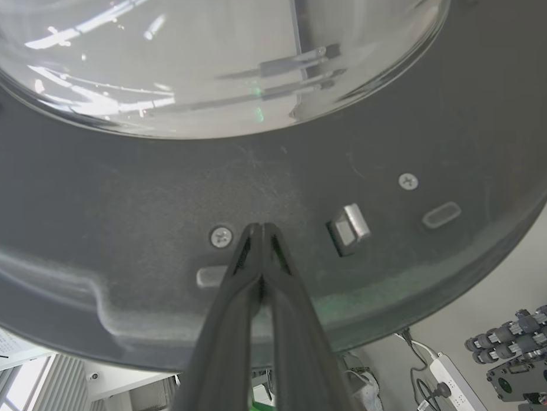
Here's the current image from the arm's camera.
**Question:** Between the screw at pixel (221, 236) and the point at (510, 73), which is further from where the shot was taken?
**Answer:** The point at (510, 73)

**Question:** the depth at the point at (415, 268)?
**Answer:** About 12.3 cm

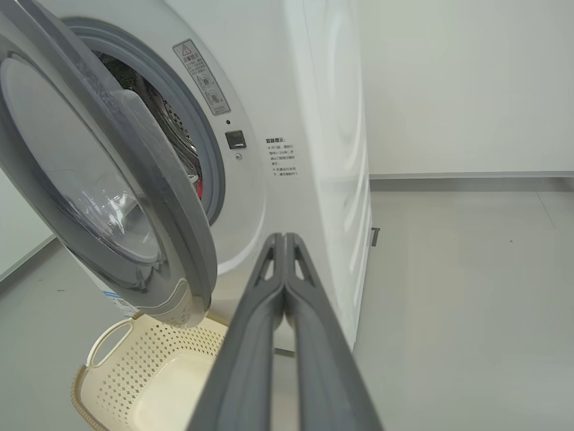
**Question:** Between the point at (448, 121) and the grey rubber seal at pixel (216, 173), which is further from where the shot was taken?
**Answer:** The point at (448, 121)

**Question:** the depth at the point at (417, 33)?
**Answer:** About 69.9 cm

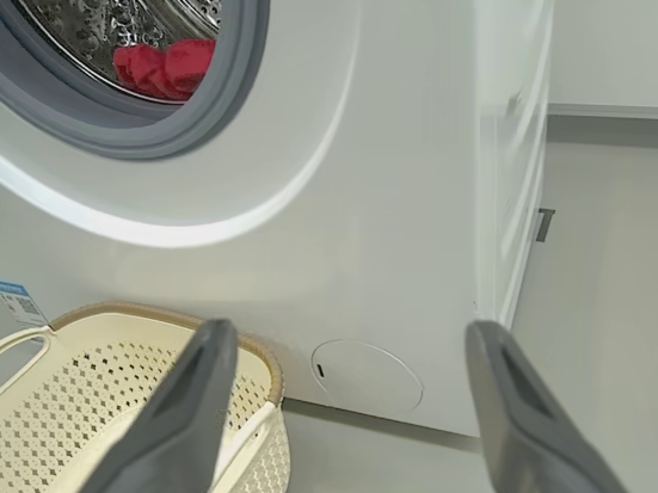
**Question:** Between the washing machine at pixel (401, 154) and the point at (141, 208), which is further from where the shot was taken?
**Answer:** The point at (141, 208)

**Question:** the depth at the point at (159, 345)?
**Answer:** About 59.4 cm

